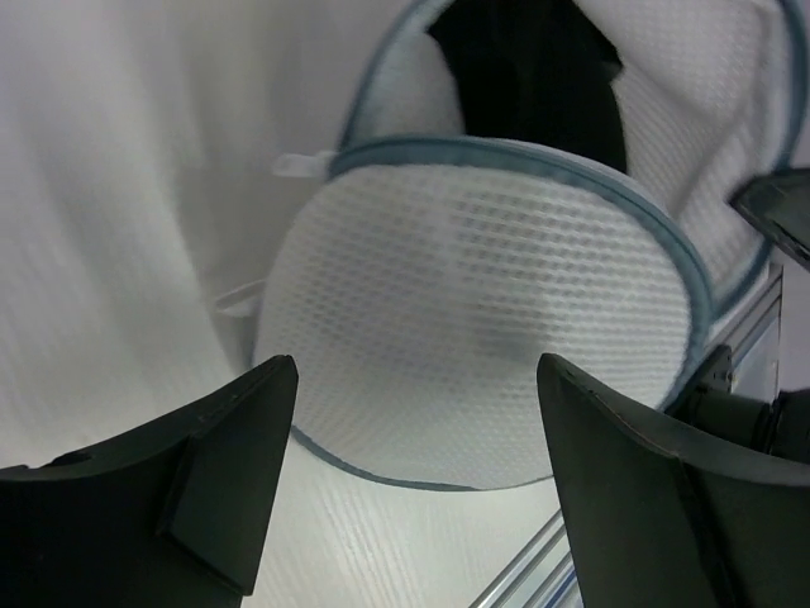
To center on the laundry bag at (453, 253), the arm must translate right.
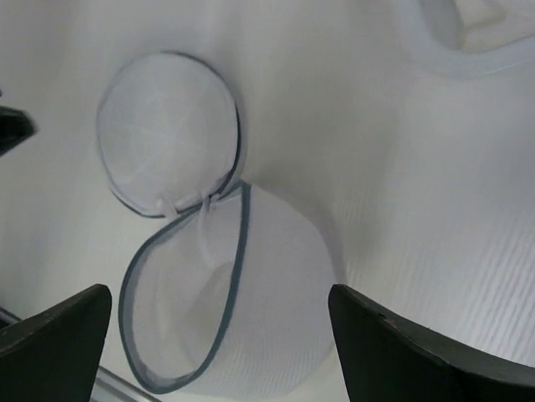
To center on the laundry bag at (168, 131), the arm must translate left.
